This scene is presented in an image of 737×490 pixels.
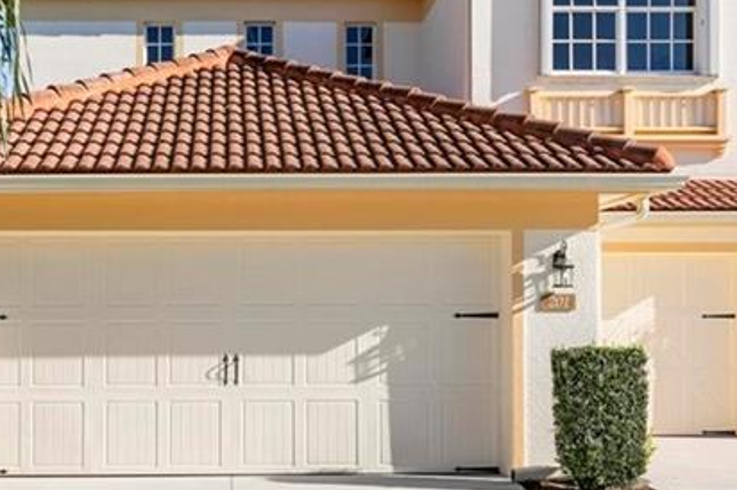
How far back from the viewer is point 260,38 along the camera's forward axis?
16.4 meters

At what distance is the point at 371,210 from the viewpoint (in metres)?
9.71

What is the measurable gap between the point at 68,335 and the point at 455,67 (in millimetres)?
7267

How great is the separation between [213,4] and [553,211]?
856 centimetres

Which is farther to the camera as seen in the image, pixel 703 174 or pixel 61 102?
pixel 703 174

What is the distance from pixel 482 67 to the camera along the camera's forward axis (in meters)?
13.3

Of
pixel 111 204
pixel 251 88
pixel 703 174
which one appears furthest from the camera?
pixel 703 174

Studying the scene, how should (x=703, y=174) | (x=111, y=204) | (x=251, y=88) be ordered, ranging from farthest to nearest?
(x=703, y=174)
(x=251, y=88)
(x=111, y=204)

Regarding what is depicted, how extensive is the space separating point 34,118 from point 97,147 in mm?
1175

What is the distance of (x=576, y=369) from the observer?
30.4 ft

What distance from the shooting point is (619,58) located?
13629 millimetres

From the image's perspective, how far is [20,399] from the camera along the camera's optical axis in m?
9.36

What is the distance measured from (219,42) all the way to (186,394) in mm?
8336

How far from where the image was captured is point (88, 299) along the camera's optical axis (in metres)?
9.53

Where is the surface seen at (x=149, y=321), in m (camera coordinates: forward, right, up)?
(9.60, -2.35, -0.81)

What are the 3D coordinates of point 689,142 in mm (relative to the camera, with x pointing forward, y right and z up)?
(13639, 4298, 1363)

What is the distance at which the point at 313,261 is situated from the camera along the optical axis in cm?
994

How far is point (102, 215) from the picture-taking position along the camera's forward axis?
9.33m

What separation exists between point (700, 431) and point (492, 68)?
18.6 feet

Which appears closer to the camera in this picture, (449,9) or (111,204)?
(111,204)

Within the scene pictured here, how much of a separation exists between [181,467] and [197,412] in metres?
0.61

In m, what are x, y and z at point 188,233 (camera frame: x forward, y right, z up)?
(9.58, -1.91, 0.12)
